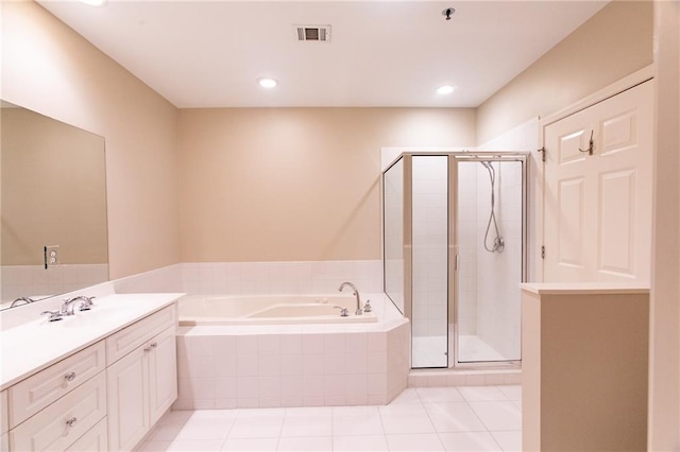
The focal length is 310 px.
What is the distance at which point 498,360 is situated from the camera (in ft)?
8.76

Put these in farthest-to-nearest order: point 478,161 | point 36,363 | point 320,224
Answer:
1. point 320,224
2. point 478,161
3. point 36,363

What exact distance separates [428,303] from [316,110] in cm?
228

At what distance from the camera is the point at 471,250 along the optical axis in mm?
3076

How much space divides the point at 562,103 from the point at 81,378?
10.2 feet

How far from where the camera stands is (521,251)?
2.63 metres

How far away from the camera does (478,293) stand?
3.04m

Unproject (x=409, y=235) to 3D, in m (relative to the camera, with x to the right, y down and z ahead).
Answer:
(0.59, 0.08, 2.64)

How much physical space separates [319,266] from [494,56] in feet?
8.06

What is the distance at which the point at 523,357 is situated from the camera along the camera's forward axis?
4.85 feet

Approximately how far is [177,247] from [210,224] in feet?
1.35

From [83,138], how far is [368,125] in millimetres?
2462

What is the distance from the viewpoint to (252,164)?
3.37 metres

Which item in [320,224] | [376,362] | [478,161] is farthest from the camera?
[320,224]

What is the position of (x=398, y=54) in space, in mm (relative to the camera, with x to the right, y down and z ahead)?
(434, -1264, 2293)

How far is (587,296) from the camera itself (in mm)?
1371

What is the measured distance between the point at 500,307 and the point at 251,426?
2297 mm

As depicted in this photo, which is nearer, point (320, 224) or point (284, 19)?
point (284, 19)

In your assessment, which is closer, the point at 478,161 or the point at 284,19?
the point at 284,19

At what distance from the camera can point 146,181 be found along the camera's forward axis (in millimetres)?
2740

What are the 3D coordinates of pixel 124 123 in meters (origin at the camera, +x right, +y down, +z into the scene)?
(-1.71, -0.81, 2.47)

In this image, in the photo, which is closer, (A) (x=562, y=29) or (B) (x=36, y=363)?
(B) (x=36, y=363)

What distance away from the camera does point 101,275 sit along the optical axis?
2164 mm
